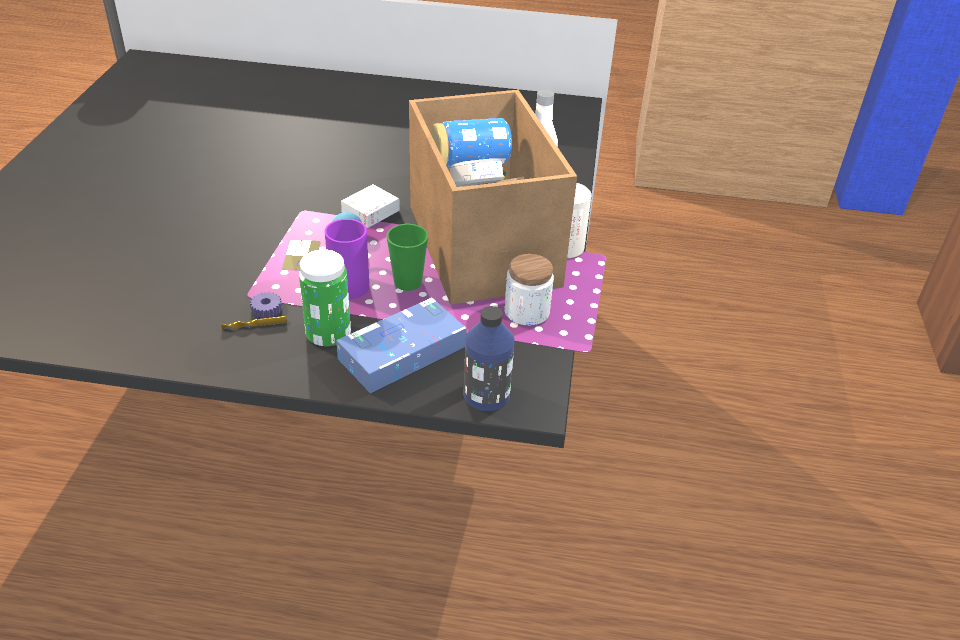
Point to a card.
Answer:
(297, 252)

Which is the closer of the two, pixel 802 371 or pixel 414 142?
pixel 414 142

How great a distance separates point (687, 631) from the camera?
1.761 meters

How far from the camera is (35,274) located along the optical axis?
5.047ft

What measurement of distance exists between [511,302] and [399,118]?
2.341 ft

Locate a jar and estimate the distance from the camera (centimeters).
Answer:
(473,140), 155.4 centimeters

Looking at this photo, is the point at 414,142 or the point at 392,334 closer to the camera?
the point at 392,334

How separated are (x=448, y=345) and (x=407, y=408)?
13.0 cm

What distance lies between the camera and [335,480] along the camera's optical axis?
2.010m

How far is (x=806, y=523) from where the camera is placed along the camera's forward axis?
77.51 inches

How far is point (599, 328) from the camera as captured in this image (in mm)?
2435

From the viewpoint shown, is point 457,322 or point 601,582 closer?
point 457,322

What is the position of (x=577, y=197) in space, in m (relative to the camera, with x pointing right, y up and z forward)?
(0.166, 0.208, 1.556)

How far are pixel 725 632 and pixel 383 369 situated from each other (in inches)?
35.96

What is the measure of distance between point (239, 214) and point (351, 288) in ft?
1.098

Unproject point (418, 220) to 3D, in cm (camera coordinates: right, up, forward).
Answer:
(-11.3, 18.2, 167.7)

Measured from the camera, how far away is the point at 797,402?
7.380 feet

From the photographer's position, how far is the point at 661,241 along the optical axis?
9.029ft

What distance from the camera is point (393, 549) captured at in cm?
187.9
